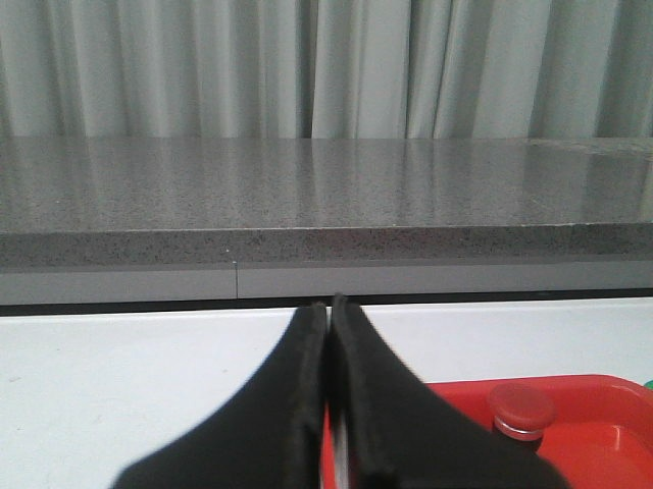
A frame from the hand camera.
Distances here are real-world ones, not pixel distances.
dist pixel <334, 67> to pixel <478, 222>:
55.7 centimeters
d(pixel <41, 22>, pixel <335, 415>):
113.4 centimeters
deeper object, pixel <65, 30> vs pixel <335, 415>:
pixel <65, 30>
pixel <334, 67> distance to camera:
100.0 centimeters
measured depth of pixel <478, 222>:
56.4 centimeters
